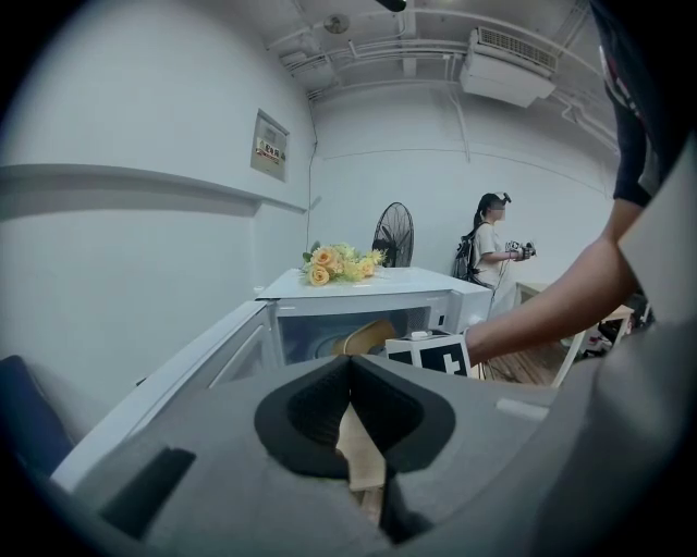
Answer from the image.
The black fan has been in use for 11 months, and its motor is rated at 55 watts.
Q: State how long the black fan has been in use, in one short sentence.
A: The black fan has been in use for 11 months.
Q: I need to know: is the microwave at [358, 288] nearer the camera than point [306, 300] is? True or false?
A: False
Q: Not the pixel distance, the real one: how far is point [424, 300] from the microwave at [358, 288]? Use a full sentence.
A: A string stretched from point [424, 300] to the microwave at [358, 288] would measure 12.4cm.
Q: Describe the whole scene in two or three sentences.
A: A dark gripper points toward a white appliance with its door open, and an arm reaches in from the right. Behind it, a person with a backpack stands near a black fan in a room with pale walls. Pipes and an air-conditioning unit run along the ceiling.
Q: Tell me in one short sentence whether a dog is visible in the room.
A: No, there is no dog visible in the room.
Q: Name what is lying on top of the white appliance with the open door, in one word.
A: Flowers
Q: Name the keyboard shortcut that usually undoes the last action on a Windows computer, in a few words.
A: Ctrl + Z
